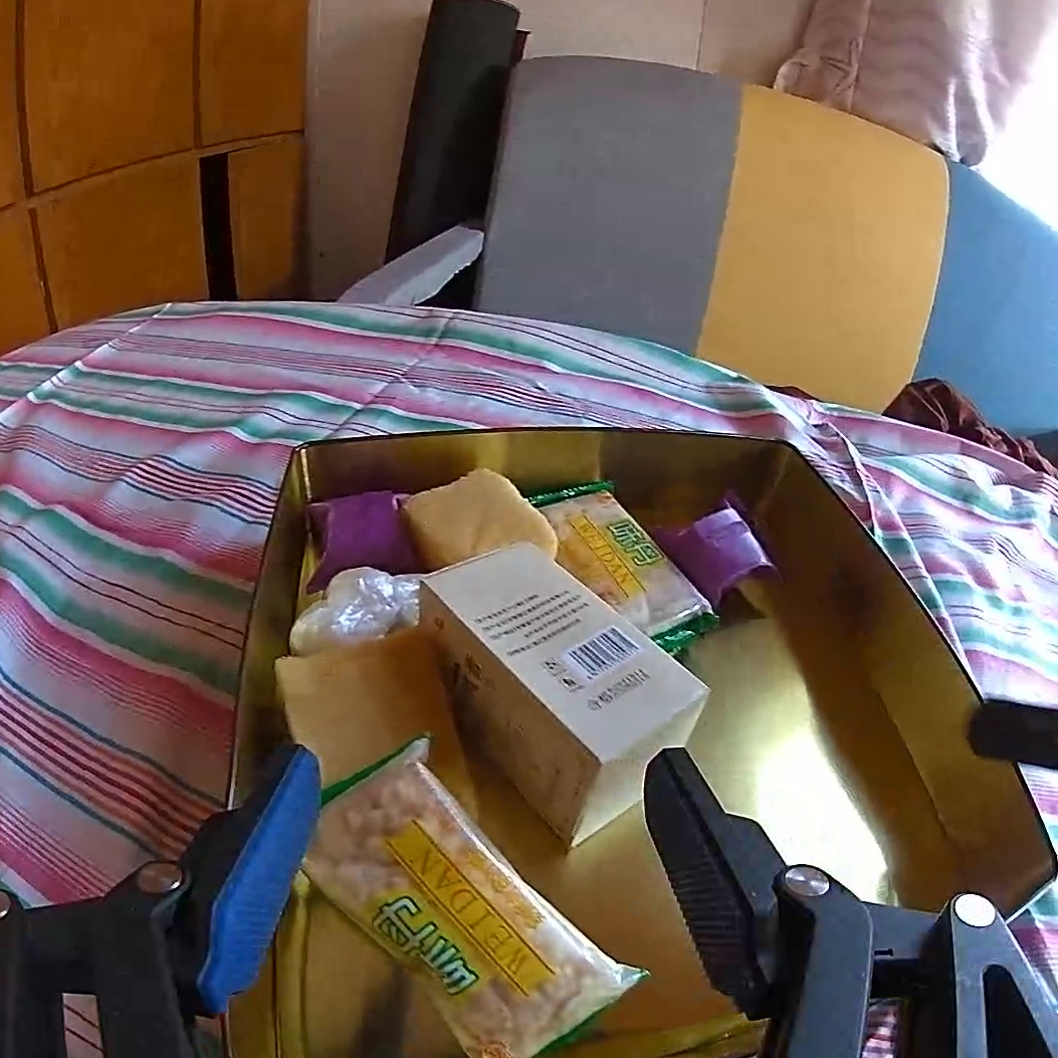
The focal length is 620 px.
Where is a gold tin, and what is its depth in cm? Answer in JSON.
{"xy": [838, 710], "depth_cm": 24.9}
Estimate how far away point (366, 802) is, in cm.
16.6
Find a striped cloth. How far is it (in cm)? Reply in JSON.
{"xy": [23, 583], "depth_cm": 26.4}
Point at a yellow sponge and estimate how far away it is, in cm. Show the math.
Location: (475, 515)
Endpoints: (408, 524), (536, 511)
Size in pixels = √((536 − 408)² + (524 − 511)²) = 129 px
Physical size ≈ 5.9 cm
Distance from the camera = focal length × physical size / size in pixels = 620 × 5.9 / 129 = 28.4 cm
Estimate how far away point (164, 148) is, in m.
0.712
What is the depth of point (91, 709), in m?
0.228
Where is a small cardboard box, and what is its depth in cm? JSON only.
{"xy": [565, 696], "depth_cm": 18.3}
